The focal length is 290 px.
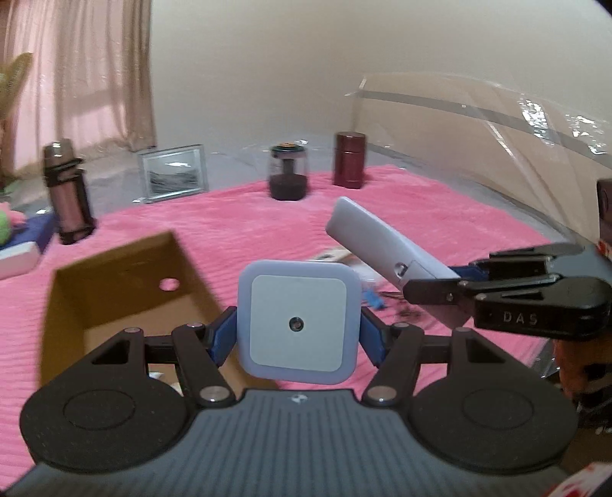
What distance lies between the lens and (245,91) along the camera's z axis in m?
1.370

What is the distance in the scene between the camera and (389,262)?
219mm

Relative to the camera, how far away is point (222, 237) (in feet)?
2.044

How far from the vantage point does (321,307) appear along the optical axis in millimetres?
133

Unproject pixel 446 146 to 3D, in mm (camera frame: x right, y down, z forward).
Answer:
(718, -466, 1207)

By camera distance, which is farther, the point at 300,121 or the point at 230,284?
the point at 300,121

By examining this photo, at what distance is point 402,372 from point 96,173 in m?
1.706

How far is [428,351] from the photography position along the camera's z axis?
0.277ft

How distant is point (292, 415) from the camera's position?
0.178 feet

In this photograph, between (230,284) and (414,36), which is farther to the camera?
(414,36)

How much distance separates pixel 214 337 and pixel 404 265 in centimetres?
15.7

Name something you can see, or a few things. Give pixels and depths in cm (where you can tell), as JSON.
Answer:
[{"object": "square white plug-in night light", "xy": [298, 325], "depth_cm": 13.3}, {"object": "pink blanket", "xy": [440, 206], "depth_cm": 82.4}, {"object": "open brown cardboard box", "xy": [114, 291], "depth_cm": 37.8}, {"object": "clear plastic sheet", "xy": [536, 126]}]

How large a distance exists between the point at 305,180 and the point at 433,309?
0.706 m

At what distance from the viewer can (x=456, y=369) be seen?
0.065 meters

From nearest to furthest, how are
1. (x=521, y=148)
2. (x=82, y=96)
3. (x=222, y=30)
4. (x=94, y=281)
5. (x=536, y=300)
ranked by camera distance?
(x=536, y=300) < (x=94, y=281) < (x=521, y=148) < (x=222, y=30) < (x=82, y=96)

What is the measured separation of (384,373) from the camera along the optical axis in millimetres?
69

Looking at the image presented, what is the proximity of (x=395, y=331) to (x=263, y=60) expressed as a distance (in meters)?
1.622

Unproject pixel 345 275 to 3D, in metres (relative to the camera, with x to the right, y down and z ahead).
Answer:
(0.023, 0.016, 0.137)
